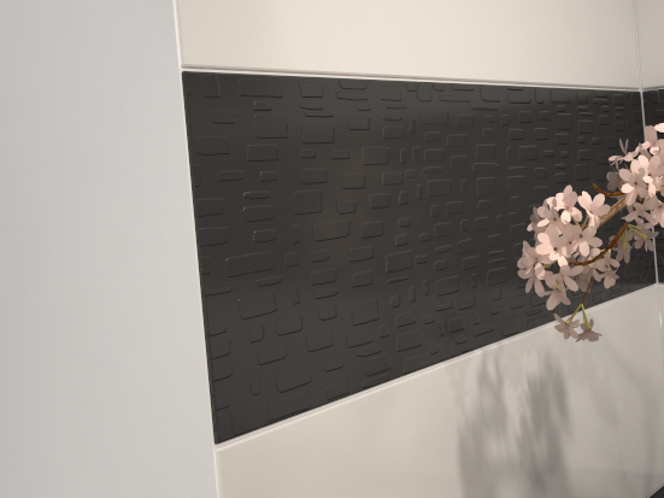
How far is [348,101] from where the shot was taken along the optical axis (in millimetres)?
947

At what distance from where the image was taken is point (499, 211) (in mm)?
1153

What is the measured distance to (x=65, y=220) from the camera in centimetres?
89

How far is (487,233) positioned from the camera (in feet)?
3.71

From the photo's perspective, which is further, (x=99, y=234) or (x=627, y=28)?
(x=627, y=28)

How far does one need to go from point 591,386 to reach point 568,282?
0.38 m

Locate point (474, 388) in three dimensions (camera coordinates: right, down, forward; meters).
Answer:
(0.15, 0.14, 1.10)

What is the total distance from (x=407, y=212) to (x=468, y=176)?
0.39 ft

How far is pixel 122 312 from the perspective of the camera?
86cm

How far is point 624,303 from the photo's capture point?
1411 millimetres

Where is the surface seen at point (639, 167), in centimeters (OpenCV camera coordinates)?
(29, -8, 100)

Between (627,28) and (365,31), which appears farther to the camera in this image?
(627,28)

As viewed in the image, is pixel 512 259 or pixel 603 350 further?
pixel 603 350

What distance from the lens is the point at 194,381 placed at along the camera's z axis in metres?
0.81

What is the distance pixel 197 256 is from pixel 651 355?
2.88 feet

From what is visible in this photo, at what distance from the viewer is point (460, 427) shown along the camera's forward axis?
1076 mm

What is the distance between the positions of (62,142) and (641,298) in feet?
2.88

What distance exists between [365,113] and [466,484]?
390 millimetres

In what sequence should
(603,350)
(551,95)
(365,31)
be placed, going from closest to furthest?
(365,31)
(551,95)
(603,350)

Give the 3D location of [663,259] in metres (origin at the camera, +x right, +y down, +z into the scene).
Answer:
(0.47, 0.02, 1.50)

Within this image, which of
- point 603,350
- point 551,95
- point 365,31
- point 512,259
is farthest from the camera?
point 603,350

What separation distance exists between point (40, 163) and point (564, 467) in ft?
2.30

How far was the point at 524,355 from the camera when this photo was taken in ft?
3.89
